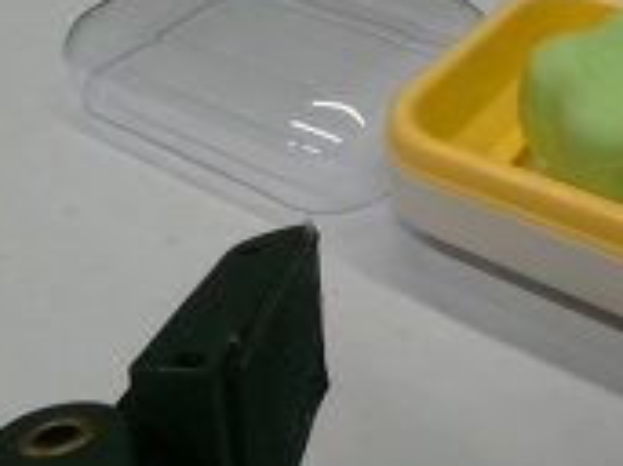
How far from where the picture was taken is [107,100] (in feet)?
0.959

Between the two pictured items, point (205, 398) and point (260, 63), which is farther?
point (260, 63)

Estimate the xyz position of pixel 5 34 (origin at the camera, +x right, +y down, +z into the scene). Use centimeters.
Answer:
(-11.5, -7.6, 33.7)

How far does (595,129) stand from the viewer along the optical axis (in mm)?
172

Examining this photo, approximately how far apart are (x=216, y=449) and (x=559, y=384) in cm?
12.3

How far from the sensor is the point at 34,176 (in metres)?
0.267

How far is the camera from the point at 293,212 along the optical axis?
23.3 cm

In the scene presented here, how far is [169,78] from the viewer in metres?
0.297

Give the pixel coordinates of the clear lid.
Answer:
(253, 63)

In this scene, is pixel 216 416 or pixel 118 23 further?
pixel 118 23

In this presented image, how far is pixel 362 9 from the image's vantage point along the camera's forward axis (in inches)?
12.30

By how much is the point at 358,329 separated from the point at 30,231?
0.107 metres

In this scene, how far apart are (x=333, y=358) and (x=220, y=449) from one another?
0.123 metres

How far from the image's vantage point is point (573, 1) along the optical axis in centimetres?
22.9

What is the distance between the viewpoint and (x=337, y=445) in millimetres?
175

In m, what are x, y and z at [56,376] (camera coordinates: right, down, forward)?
(-0.060, 0.035, 0.206)
